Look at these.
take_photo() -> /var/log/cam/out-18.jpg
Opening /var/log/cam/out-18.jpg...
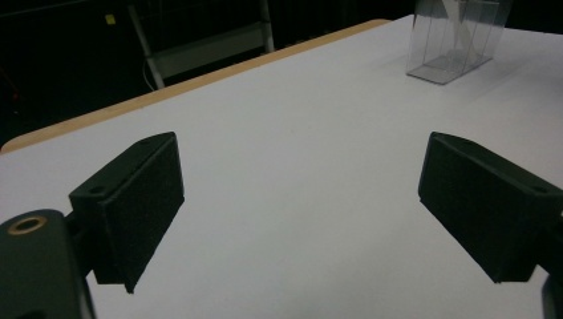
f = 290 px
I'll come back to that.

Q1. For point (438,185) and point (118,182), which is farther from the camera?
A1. point (438,185)

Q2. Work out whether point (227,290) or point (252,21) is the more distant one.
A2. point (252,21)

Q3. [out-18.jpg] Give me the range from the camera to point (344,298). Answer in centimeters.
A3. 17.7

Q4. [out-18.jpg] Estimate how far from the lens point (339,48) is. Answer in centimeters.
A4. 53.8

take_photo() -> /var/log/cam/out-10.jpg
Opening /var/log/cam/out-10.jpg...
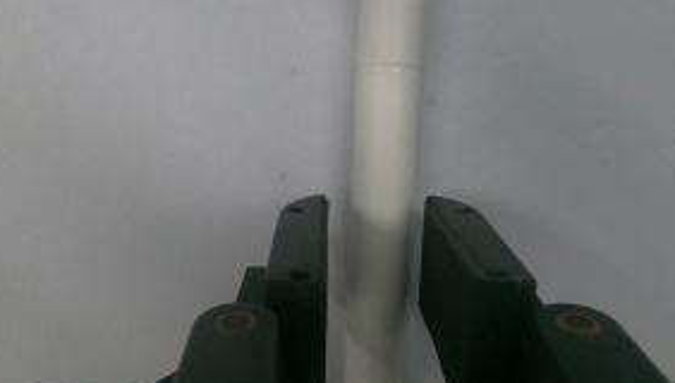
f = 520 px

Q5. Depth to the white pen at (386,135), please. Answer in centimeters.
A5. 8.8

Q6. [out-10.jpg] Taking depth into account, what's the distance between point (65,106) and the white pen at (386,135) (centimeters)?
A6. 7.0

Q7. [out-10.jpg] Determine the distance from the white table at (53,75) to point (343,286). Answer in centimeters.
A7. 7.6

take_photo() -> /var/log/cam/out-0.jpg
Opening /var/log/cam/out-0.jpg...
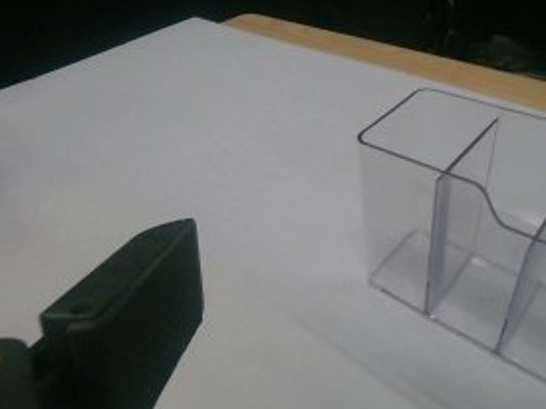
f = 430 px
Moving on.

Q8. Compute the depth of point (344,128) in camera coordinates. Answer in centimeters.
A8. 39.2

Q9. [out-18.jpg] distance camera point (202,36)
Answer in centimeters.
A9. 198.3

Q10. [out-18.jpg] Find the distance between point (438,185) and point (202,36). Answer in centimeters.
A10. 216.0

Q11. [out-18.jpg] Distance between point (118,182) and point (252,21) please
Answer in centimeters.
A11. 223.4

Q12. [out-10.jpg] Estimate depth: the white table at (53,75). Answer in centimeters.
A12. 10.9

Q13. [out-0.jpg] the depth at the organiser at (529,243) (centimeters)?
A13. 14.9

